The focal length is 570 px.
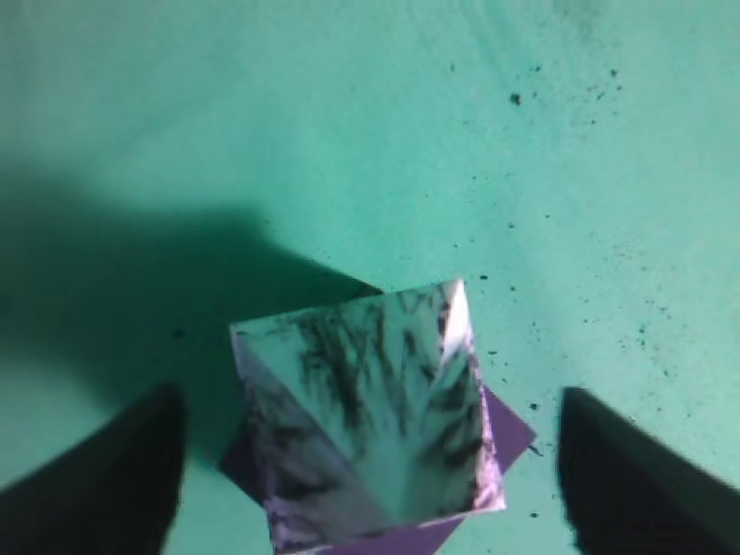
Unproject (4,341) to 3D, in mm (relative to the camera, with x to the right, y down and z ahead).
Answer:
(-123, 29, 192)

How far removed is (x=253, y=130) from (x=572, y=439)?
15.3cm

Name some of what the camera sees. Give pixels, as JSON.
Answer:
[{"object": "pyramid", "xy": [370, 417]}]

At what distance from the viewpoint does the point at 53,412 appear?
7.57 inches

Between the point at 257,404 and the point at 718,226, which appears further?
the point at 718,226

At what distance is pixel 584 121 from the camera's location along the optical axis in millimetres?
228

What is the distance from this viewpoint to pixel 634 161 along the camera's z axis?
0.230 metres

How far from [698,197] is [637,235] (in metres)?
0.030

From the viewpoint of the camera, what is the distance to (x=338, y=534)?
107 millimetres

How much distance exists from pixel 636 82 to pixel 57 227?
0.226m

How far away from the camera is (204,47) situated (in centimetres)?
20.9

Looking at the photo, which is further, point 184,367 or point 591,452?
point 184,367

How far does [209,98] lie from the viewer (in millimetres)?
208

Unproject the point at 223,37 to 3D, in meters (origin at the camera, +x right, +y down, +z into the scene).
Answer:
(-0.055, -0.081, 0.210)

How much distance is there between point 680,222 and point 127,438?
0.219m

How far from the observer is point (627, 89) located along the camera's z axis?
9.09 inches

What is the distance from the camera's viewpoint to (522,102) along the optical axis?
22.3cm

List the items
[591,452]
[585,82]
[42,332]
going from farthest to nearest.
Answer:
[585,82], [42,332], [591,452]
